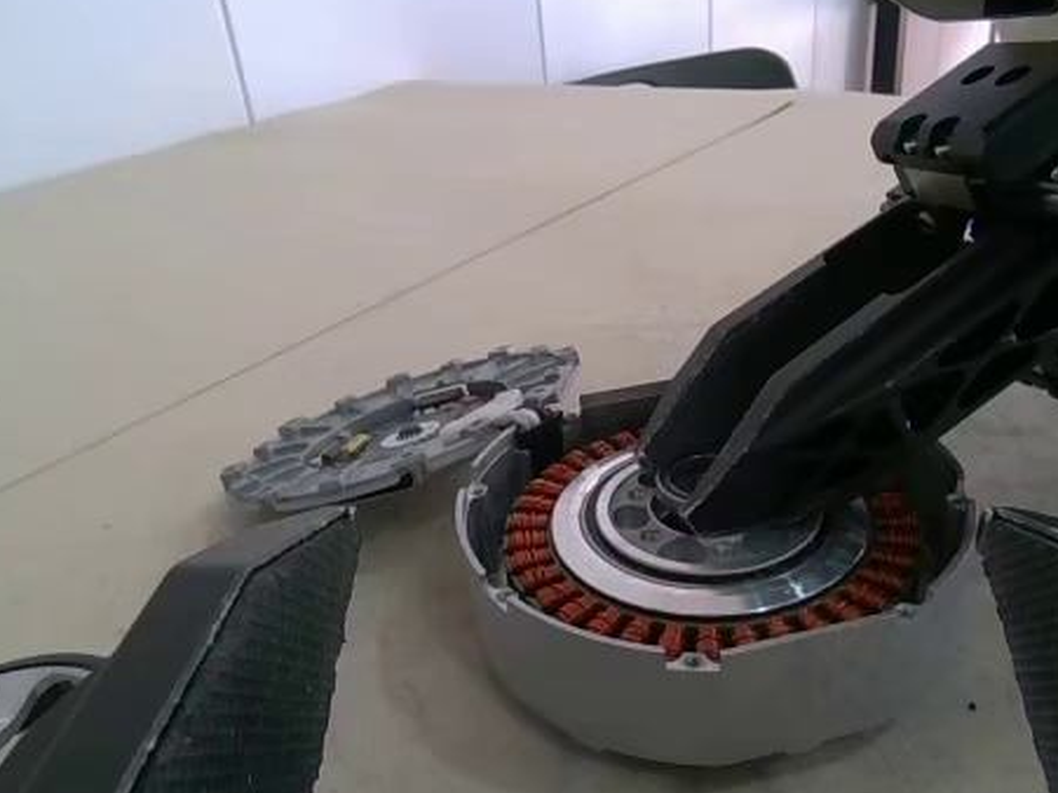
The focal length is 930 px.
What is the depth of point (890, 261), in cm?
17.5
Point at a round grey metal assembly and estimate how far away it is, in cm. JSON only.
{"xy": [364, 453], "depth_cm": 21.9}
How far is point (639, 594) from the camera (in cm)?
15.5
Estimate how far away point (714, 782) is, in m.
0.145
